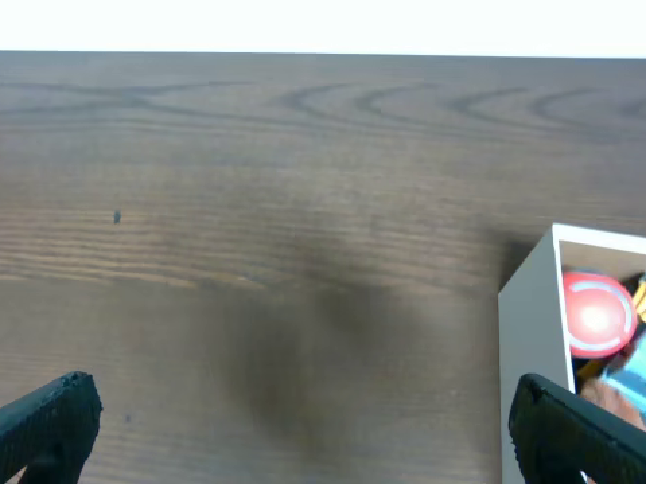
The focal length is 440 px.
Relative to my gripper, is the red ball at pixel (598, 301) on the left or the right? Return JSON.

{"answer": "right"}

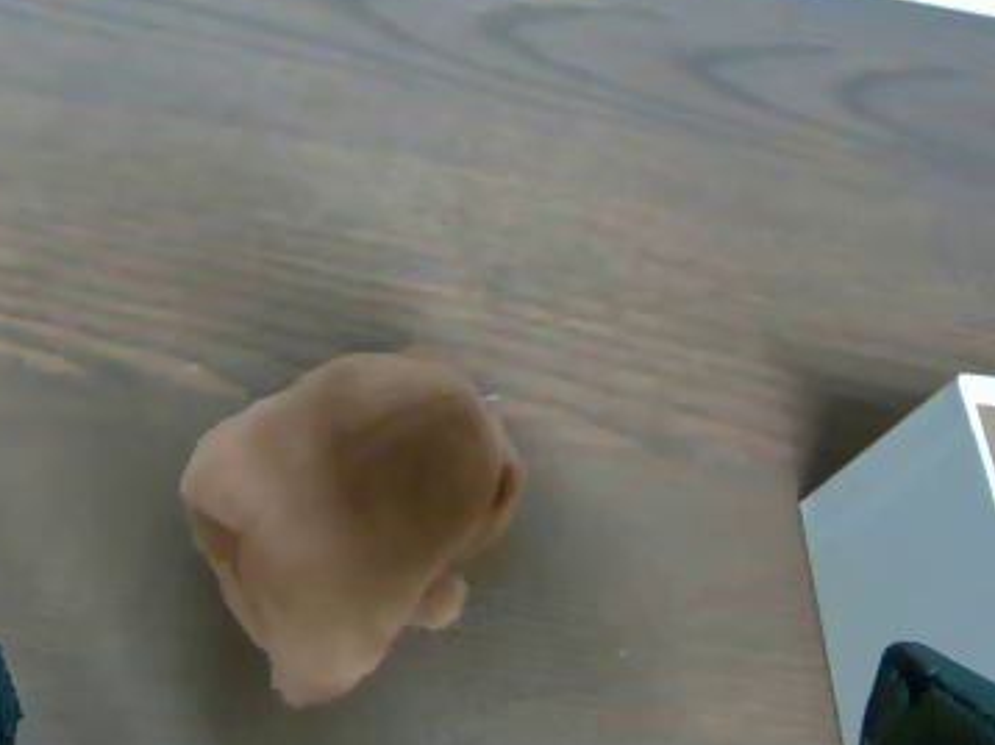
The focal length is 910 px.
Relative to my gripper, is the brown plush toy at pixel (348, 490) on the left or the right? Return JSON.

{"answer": "left"}

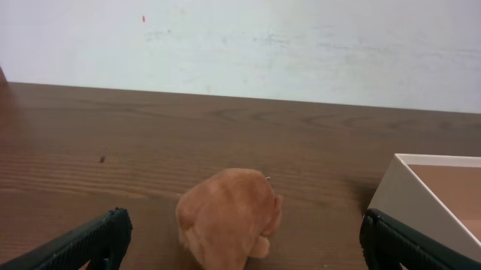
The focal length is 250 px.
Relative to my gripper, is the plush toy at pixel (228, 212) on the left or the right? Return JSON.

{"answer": "left"}

